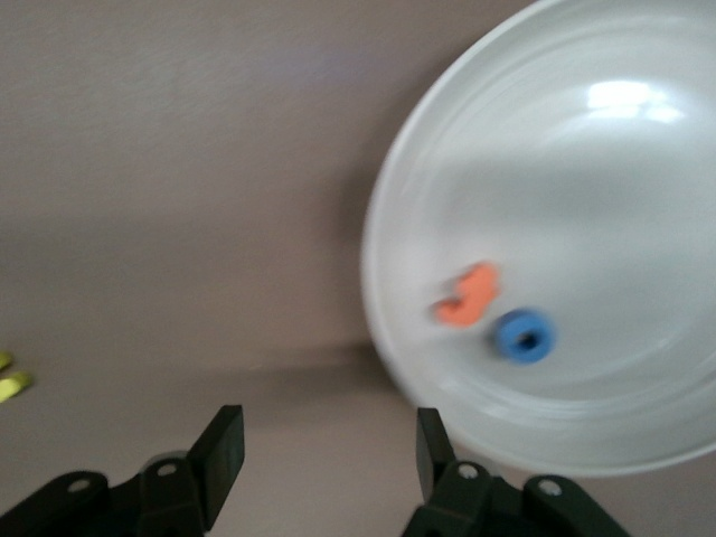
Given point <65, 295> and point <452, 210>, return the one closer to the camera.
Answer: point <452, 210>
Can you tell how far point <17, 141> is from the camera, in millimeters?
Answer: approximately 188 mm
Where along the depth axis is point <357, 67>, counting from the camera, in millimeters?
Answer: approximately 172 mm
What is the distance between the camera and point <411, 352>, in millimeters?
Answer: approximately 187 mm
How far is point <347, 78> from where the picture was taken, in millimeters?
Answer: approximately 174 mm
